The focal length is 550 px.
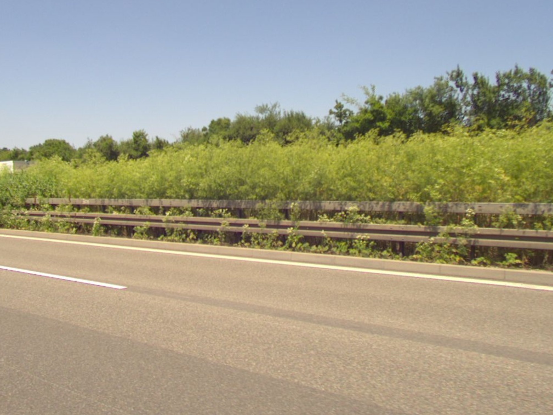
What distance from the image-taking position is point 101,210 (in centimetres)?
1667

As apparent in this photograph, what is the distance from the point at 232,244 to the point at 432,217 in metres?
5.03

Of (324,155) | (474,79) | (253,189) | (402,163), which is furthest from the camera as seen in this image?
(474,79)

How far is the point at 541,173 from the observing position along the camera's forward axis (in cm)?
945

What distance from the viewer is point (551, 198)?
31.7 ft

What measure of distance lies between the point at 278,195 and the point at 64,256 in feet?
16.5

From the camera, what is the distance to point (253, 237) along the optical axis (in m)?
12.3

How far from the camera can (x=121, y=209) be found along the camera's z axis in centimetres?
1575

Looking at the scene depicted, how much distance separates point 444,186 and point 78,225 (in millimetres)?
11193

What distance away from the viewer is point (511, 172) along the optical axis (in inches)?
397

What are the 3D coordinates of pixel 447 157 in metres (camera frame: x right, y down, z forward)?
(3.38, -0.98, 11.45)

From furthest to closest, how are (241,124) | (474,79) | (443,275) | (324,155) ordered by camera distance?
1. (241,124)
2. (474,79)
3. (324,155)
4. (443,275)

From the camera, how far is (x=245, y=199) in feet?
44.0

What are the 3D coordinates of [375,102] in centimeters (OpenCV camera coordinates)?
(664, -696, 3816)

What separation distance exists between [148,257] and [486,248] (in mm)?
6729

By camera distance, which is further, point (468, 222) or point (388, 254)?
point (388, 254)

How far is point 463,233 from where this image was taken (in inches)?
392

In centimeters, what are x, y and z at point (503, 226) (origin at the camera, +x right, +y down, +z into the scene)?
(377, 29, 977)

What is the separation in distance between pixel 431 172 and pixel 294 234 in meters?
3.06

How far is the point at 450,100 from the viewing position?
35831 millimetres

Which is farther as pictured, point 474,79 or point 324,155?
point 474,79

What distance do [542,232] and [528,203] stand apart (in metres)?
0.54

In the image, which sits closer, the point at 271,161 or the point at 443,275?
the point at 443,275
